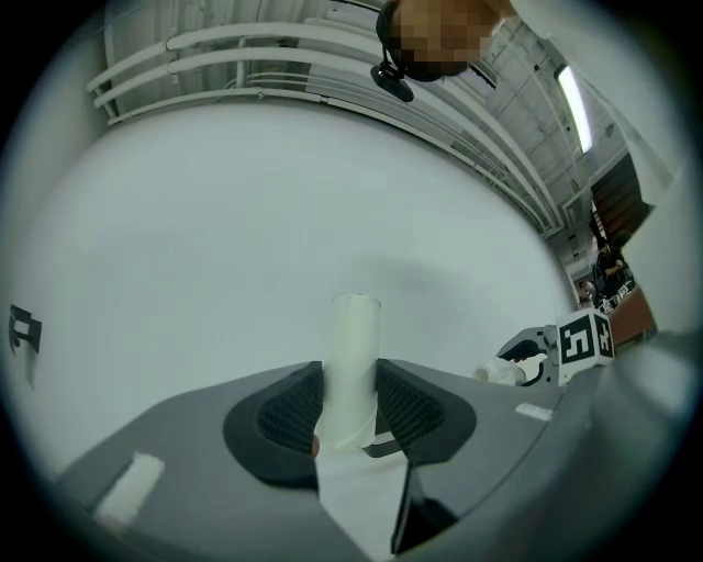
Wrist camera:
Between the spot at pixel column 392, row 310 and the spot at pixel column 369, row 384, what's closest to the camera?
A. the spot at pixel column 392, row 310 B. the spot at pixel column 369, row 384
B
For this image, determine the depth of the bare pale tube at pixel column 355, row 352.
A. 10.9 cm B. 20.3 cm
A
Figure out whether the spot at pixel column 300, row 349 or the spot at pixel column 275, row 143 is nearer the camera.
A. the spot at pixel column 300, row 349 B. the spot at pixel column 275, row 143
A
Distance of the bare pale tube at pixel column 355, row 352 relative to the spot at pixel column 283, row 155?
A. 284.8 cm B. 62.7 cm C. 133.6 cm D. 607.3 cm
B
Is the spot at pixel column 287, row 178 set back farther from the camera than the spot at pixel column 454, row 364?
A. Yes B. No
A
